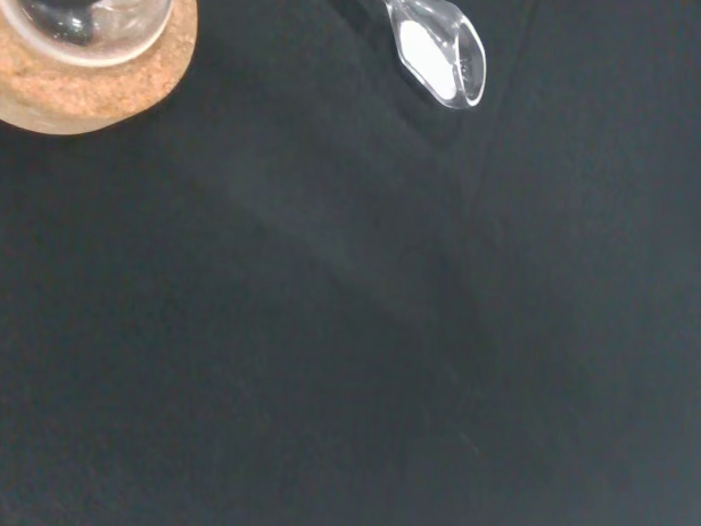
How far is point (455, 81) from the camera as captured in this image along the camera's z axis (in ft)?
1.139

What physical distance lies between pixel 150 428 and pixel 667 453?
0.423 m

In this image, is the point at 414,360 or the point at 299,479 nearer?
the point at 299,479

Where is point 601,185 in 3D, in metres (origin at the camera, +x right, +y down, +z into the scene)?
(0.168, -0.052, 0.468)

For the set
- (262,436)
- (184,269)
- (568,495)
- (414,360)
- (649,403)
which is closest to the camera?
(184,269)

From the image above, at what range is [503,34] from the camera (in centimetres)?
39.5

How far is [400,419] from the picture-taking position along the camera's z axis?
328mm

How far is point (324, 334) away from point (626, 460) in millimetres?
289

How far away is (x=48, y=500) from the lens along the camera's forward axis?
219 millimetres

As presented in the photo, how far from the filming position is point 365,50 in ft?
1.049

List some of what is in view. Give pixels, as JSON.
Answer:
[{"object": "cork ring", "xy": [93, 83]}]

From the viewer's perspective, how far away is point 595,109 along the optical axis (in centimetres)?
46.5

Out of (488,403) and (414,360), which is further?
(488,403)

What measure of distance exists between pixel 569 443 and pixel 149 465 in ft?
0.920

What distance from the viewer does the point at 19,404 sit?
21.4 cm

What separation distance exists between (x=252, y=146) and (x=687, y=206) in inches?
16.61

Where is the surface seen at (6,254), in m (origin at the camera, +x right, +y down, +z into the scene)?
(-0.105, -0.003, 0.213)

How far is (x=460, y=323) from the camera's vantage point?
362mm
